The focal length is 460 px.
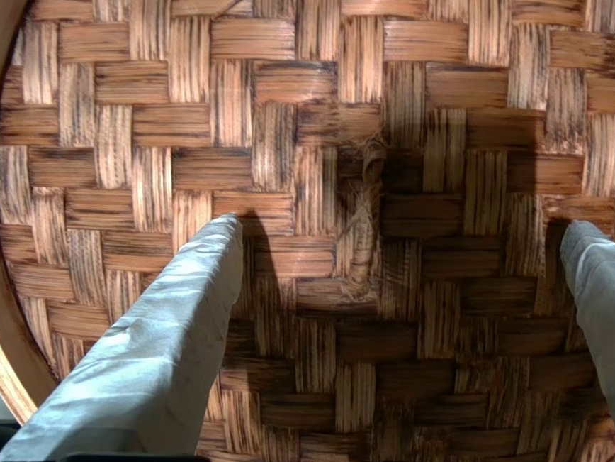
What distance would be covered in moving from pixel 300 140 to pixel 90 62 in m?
0.06

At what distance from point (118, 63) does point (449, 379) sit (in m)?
0.13

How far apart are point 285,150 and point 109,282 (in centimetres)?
6.8

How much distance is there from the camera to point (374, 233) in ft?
0.43

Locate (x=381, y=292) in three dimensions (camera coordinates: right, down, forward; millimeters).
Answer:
(22, 18, 132)

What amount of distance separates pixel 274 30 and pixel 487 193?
0.07m

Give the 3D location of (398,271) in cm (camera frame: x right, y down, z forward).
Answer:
(2.6, 1.2, 13.1)

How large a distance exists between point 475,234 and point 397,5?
0.07 m

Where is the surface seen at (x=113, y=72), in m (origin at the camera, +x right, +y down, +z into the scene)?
(-0.054, -0.045, 0.138)

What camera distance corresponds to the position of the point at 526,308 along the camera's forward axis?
0.420 feet

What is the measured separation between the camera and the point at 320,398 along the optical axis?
0.462ft

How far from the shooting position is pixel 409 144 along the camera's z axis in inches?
4.95

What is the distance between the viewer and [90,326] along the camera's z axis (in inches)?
5.99

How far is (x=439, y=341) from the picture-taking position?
0.13m

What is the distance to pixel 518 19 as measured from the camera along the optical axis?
0.12 metres

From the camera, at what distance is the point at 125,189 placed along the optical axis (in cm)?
14.2

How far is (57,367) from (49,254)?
1.49 inches

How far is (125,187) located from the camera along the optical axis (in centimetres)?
14.2
